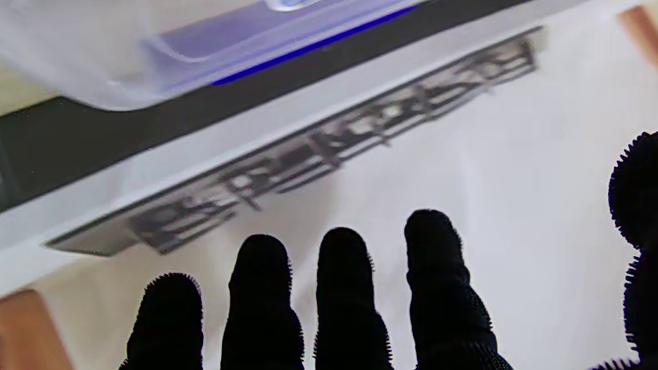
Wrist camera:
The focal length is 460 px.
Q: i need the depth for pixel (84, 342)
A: about 343 millimeters
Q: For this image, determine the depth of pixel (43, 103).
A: about 355 millimeters
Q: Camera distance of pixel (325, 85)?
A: about 392 millimeters
